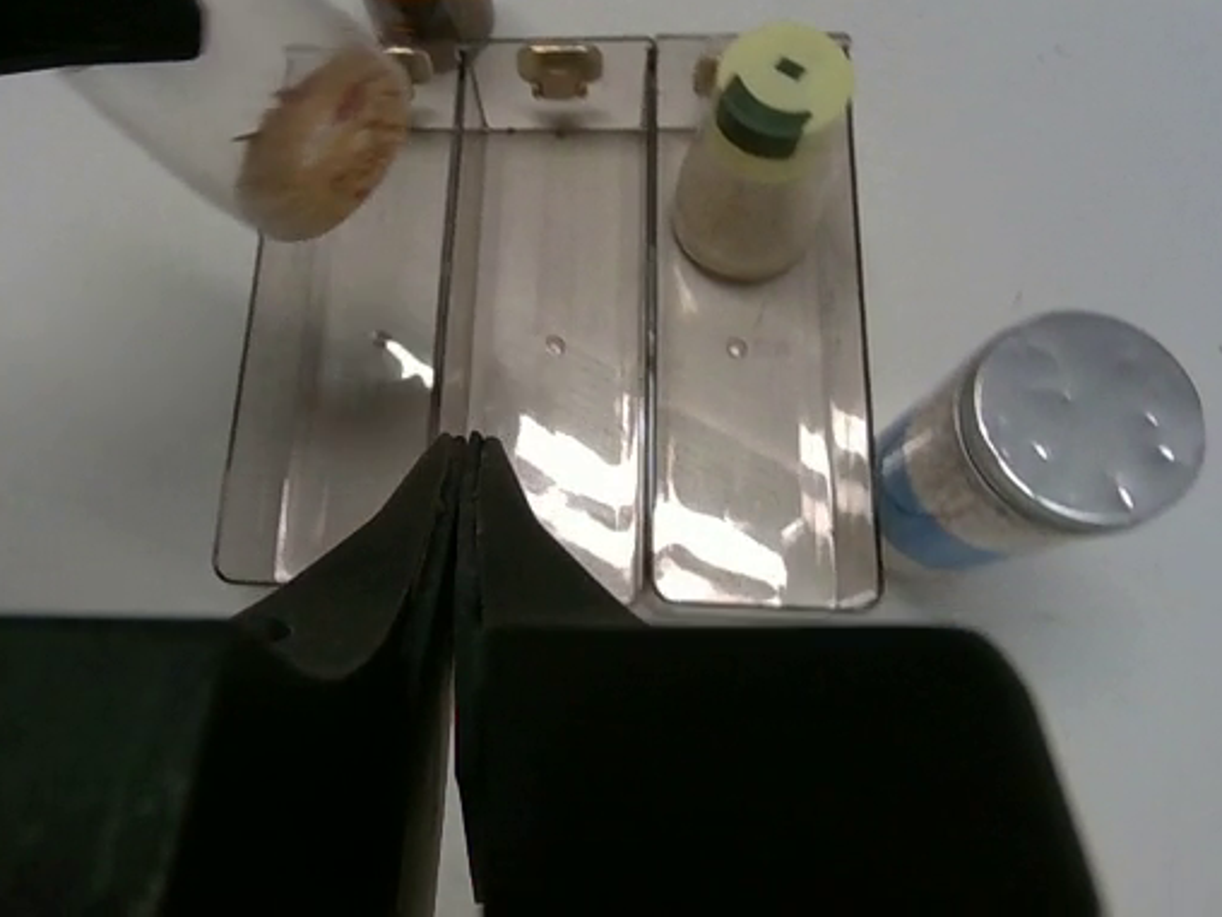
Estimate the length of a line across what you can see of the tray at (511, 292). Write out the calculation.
Actual size: about 27.4 cm
Opposite edges: (248, 327), (862, 327)
Apparent size = 862 - 248 = 614 px
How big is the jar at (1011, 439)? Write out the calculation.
Actual size: about 9.7 cm
Opposite edges: (878, 473), (1196, 394)
Apparent size = sqrt((1196 - 878)^2 + (473 - 394)^2) = 328 px
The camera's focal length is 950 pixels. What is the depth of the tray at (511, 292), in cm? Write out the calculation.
Distance from the camera = focal length * actual size / apparent size = 950 * 27.4 / 614 = 42.4 cm
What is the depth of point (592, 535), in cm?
39.2
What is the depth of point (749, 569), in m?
0.382
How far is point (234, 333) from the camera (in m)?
0.439
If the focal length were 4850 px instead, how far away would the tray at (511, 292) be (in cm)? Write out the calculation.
Distance from the camera = focal length * actual size / apparent size = 4850 * 27.4 / 614 = 216.4 cm
